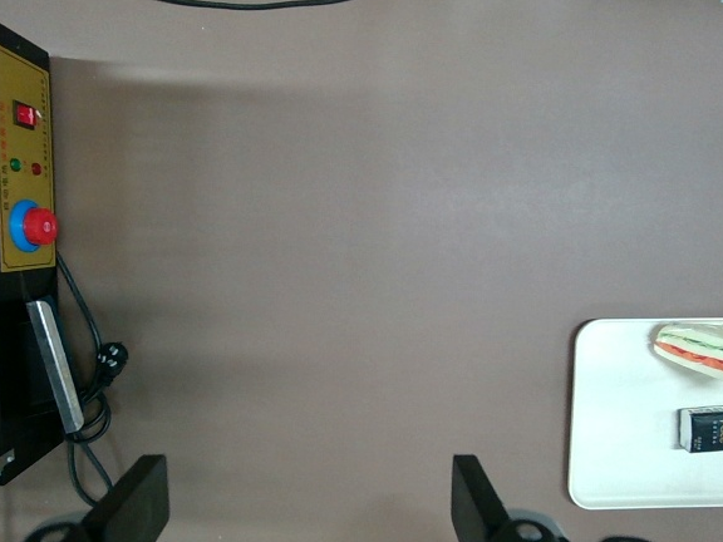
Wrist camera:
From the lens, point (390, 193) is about 58.8cm away.
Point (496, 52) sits 58.2cm from the camera.
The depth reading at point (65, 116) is 56.1cm.
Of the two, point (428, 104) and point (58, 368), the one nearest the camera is point (58, 368).
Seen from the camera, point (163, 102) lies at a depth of 56.8cm.
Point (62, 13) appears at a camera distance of 55.5cm.
